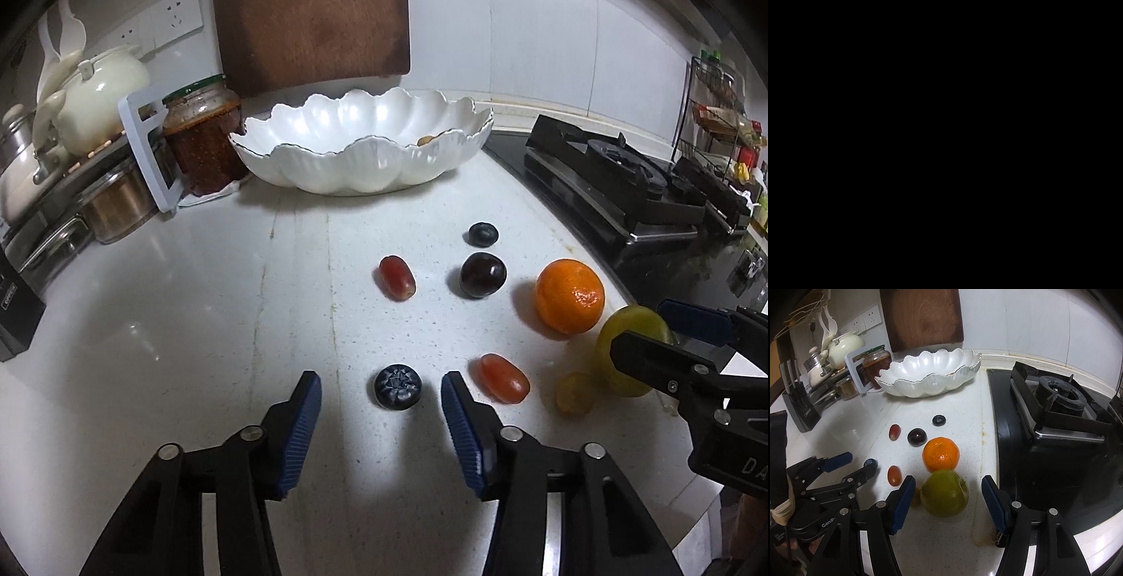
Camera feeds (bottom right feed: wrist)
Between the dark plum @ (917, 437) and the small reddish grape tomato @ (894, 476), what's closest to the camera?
The small reddish grape tomato
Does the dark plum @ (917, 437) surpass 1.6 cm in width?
Yes
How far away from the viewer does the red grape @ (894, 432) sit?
About 21.6 cm
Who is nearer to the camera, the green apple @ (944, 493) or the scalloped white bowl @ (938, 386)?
The green apple
